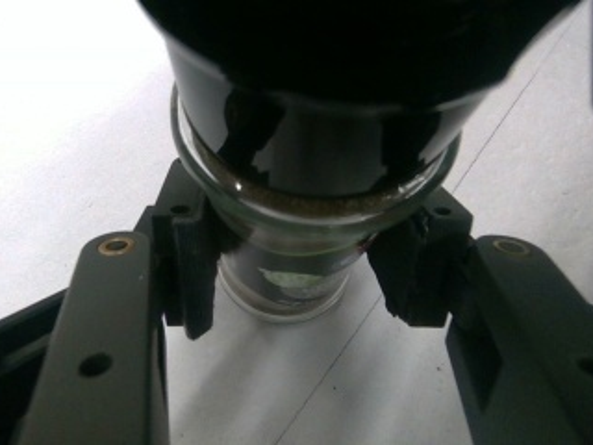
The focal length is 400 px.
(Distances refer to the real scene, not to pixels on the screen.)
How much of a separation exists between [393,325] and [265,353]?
4.0 centimetres

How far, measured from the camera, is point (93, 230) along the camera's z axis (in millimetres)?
131

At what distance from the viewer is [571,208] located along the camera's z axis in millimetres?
148

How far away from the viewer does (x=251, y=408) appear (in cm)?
11.4

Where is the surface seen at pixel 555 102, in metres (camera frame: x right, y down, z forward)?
(0.102, -0.047, 0.167)

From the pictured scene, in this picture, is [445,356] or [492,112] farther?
[492,112]

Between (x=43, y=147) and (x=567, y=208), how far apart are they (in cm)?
19.0

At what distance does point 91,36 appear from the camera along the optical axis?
16.4 cm

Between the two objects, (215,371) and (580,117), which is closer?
(215,371)

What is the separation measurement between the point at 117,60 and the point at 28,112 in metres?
0.04

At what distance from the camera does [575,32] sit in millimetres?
183

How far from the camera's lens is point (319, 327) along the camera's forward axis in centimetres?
12.5

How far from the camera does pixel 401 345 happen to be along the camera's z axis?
12.4cm

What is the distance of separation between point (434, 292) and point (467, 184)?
0.10 meters

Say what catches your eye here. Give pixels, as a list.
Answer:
- small glass jar [290,282]

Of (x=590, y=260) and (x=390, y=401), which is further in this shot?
(x=590, y=260)

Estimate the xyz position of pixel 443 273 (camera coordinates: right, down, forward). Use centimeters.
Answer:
(2.3, 0.8, 6.4)

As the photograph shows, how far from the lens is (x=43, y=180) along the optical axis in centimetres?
13.6
